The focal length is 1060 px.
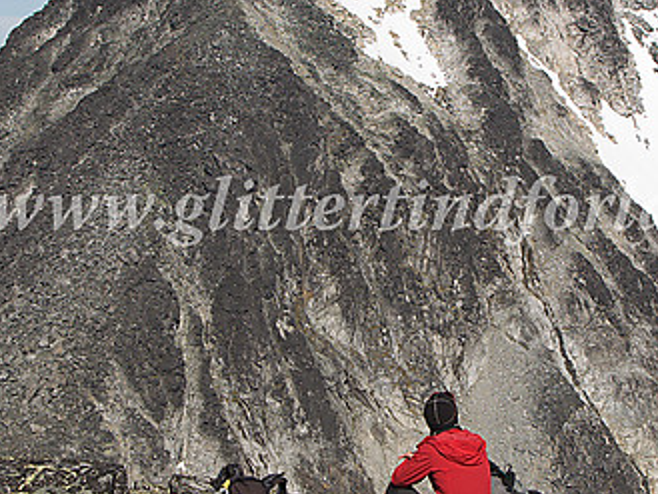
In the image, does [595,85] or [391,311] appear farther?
[595,85]

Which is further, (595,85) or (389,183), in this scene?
(595,85)

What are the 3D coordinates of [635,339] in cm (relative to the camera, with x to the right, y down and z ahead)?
(1728, 517, 5953)

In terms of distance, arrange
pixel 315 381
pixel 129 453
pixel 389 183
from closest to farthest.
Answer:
pixel 129 453, pixel 315 381, pixel 389 183

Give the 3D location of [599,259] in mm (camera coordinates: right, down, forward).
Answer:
(16089, 693, 62804)

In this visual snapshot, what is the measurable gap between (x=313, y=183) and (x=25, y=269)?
16400 millimetres

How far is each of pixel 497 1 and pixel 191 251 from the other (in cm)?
3636

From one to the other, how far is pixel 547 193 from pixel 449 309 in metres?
12.0

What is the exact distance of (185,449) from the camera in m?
43.0

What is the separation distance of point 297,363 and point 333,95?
18.0 meters

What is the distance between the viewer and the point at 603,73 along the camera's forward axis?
3017 inches

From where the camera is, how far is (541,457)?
5170 cm

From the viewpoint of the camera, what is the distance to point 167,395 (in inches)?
1710

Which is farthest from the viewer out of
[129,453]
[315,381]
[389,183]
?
[389,183]

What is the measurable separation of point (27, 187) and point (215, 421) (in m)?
16.1

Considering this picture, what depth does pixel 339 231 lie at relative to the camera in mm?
56026

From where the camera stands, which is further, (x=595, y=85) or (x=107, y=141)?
(x=595, y=85)

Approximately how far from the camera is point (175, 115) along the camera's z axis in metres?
54.2

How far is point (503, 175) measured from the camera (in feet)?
207

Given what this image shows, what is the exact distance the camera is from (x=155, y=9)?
6516cm

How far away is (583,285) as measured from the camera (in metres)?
60.4

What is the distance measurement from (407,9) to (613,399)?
2881 cm

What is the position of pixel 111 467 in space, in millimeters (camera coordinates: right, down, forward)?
(-2808, 2833, 13798)
